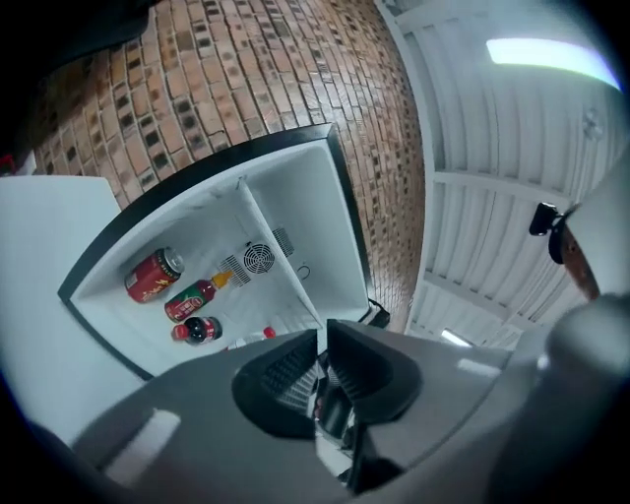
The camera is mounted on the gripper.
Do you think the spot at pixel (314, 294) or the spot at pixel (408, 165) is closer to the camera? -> spot at pixel (314, 294)
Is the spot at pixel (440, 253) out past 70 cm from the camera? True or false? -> True.
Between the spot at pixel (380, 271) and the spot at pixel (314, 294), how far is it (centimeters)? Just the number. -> 74
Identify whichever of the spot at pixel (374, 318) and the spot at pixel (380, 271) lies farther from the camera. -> spot at pixel (380, 271)
